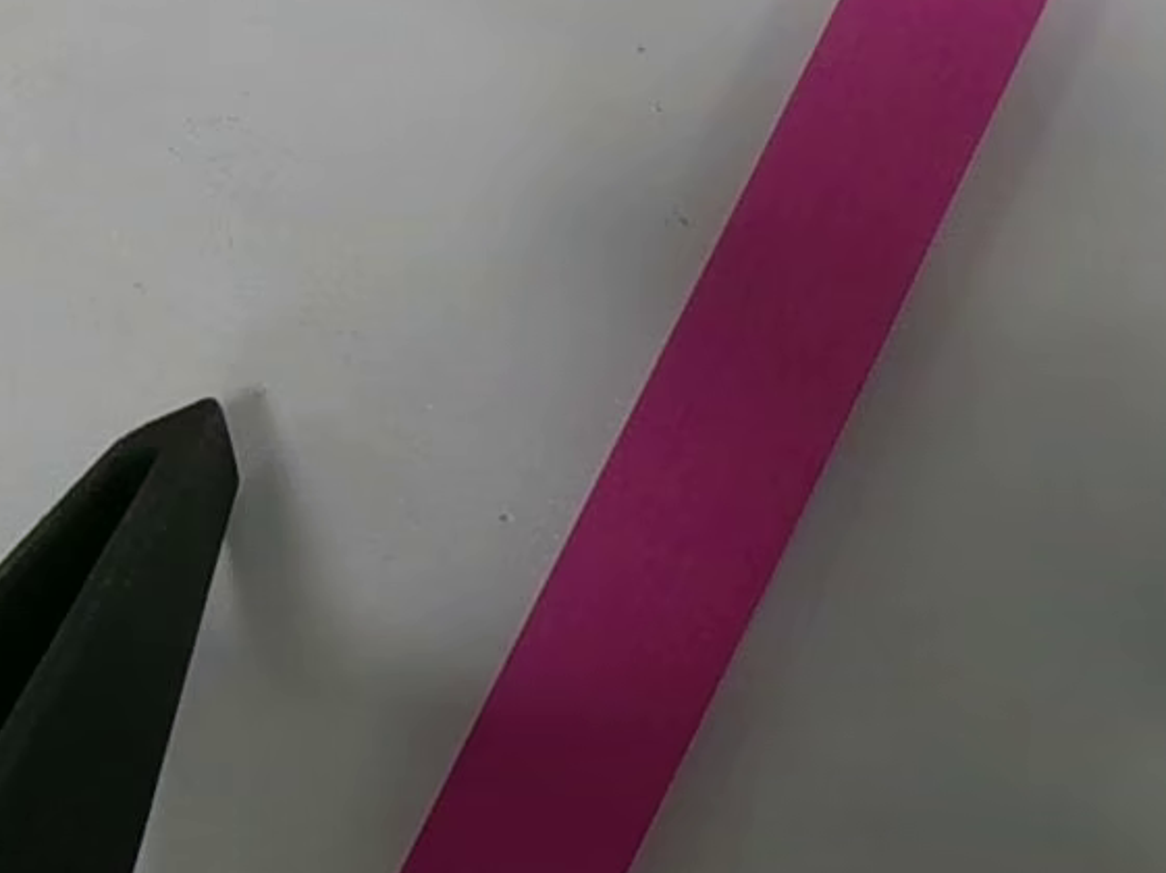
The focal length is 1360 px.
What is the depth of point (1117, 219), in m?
0.133
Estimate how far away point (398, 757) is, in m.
0.127
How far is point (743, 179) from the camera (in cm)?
13.5
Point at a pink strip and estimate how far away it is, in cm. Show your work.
Position in the image: (637, 622)
Endpoints: (609, 457), (787, 544)
Size in pixels = sqrt((787 - 609)^2 + (544 - 457)^2) = 198 px
Real size: about 1.8 cm
Distance = focal length * real size / size in pixels = 1360 * 1.8 / 198 = 12.4 cm
